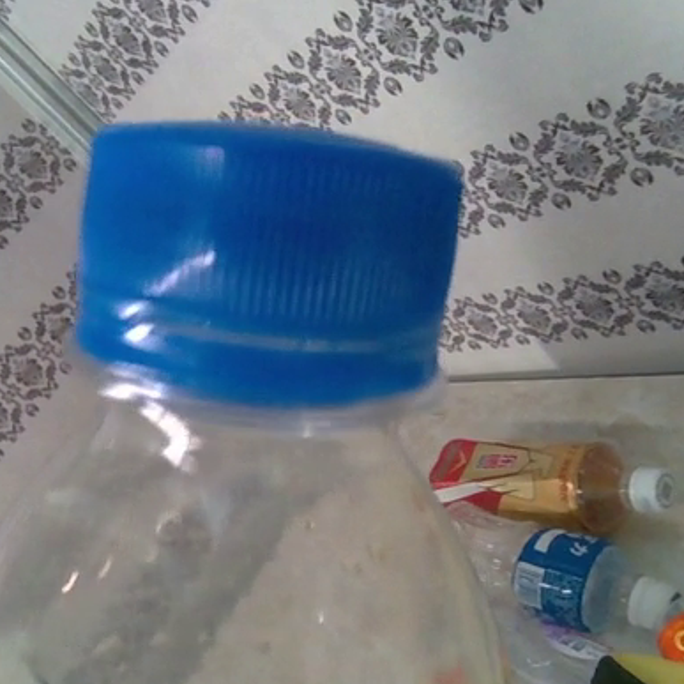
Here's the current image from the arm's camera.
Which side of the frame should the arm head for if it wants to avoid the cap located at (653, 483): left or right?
Left
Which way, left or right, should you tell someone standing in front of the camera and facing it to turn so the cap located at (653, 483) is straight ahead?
Left
